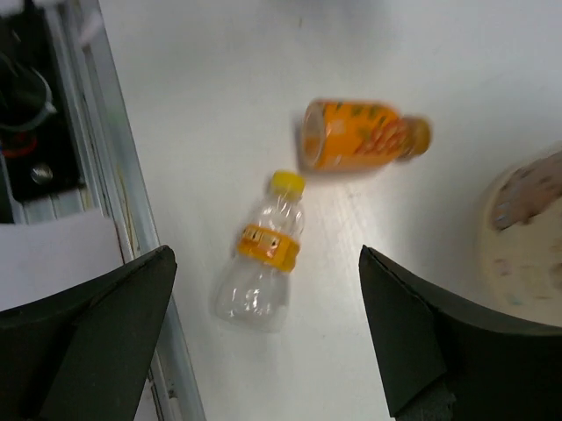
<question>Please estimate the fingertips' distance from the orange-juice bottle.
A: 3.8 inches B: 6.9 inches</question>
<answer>B</answer>
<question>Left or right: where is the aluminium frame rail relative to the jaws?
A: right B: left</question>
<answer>B</answer>
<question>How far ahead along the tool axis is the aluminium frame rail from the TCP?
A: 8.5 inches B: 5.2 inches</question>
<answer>B</answer>
